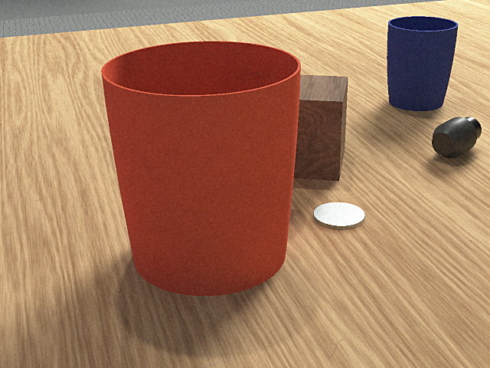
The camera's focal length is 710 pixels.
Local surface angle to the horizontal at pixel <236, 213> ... 86°
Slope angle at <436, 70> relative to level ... 86°
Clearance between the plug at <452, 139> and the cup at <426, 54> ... 6 centimeters
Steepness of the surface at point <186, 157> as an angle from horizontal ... 87°
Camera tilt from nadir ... 65°
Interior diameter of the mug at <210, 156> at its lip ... 8 centimeters
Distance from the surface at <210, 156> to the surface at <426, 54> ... 26 centimeters
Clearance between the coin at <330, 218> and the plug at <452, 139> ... 8 centimeters
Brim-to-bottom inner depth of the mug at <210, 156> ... 8 centimeters
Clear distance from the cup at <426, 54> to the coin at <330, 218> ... 15 centimeters
